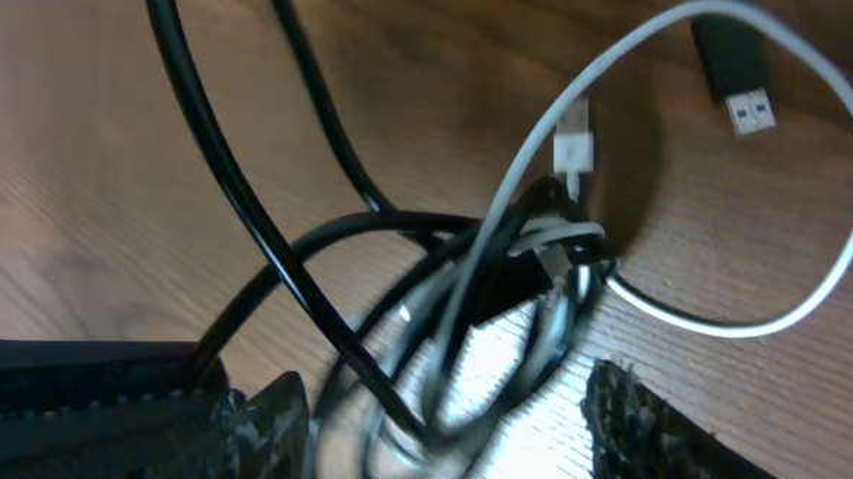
> Advancing 20 cm: do the gripper fingertips pass the black USB plug?
yes
> is the small white connector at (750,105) close enough for the fingertips if they can only reach 20 cm?
yes
> Which vertical direction in the image takes the gripper away from the black USB plug, down or up?
down
> Which sideways direction is away from the black USB plug for the gripper, left or right?
left
